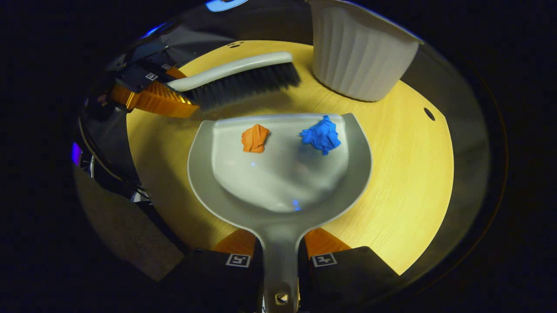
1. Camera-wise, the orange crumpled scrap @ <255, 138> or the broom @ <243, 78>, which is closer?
the broom
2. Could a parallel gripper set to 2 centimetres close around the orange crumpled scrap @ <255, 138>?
no
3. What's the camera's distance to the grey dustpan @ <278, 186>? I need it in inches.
6.3 inches
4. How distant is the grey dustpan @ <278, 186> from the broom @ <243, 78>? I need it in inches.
5.6 inches
